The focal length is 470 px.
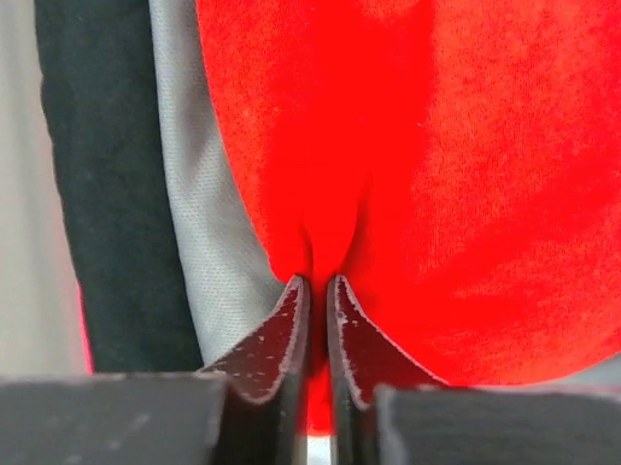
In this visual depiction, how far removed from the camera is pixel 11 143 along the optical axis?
0.205 metres

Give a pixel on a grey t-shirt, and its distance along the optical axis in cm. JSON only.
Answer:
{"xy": [195, 205], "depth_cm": 14.8}

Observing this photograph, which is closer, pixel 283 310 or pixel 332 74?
pixel 283 310

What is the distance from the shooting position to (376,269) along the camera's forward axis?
15.2 cm

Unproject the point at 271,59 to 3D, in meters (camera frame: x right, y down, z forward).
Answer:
(-0.012, -0.052, 0.142)

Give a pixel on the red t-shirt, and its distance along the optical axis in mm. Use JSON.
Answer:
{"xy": [478, 145], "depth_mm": 149}

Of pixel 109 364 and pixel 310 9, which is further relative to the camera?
pixel 109 364

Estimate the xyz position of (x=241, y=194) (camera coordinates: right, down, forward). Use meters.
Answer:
(-0.021, -0.012, 0.147)

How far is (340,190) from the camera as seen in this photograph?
0.148 meters

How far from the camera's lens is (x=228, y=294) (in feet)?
0.495

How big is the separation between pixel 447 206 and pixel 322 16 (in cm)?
7.1

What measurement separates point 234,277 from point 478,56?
10.5 cm

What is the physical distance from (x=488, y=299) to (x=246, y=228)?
84 mm

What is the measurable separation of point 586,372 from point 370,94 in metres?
0.138

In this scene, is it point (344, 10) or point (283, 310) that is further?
point (344, 10)

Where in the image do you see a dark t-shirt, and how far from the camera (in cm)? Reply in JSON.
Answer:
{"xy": [104, 145], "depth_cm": 15.5}

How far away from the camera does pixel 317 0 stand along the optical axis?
14.2 centimetres

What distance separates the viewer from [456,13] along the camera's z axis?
5.71 inches

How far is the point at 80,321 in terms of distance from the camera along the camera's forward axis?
220mm

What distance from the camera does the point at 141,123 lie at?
153mm
